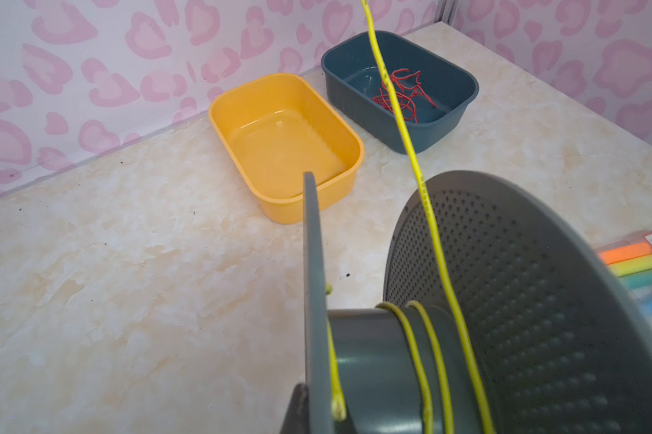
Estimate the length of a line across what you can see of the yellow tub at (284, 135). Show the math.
Actual span: about 17.2 cm
Opposite edges: (240, 172), (336, 112)
Span in the image = sqrt((336 - 240)^2 + (172 - 112)^2) = 113 px
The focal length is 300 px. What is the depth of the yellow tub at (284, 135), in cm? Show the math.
Distance from the camera = focal length * actual span / span in the image = 300 * 17.2 / 113 = 45.7 cm
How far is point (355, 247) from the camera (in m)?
0.393
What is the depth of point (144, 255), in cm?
40.2
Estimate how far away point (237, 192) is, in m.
0.450
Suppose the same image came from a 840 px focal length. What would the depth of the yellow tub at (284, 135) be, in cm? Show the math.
Distance from the camera = focal length * actual span / span in the image = 840 * 17.2 / 113 = 127.9 cm
